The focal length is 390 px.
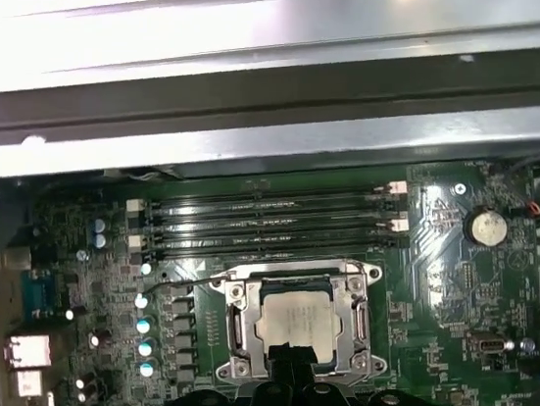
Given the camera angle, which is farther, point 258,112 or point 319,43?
point 319,43

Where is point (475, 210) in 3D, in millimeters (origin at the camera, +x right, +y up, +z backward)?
(120, -4, -226)

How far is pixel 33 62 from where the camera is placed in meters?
0.267

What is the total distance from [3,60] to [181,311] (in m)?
0.213

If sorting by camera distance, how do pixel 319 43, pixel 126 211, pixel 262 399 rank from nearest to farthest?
pixel 262 399
pixel 126 211
pixel 319 43

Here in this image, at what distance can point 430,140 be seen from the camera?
0.275 ft

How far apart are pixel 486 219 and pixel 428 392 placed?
0.359 ft

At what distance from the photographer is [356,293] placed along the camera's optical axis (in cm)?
22.7

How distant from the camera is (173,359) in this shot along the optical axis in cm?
23.6

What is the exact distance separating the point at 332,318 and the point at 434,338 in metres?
0.064

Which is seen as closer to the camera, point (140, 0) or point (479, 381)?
point (479, 381)

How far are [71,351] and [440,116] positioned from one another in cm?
24.6

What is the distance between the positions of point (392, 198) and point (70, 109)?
0.571 feet

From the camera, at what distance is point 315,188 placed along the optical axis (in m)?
0.231

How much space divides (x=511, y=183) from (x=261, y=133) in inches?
7.90

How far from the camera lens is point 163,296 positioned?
0.236m

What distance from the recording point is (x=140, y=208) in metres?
0.221

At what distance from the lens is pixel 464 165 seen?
0.750 feet

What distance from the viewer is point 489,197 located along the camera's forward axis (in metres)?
0.228

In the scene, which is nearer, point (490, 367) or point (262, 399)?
point (262, 399)

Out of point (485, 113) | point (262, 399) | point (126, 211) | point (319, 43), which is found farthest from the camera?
point (319, 43)

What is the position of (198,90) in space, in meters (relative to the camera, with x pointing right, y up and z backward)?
(-0.015, 0.024, -0.084)

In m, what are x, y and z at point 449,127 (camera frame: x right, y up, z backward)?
(0.039, 0.016, -0.083)
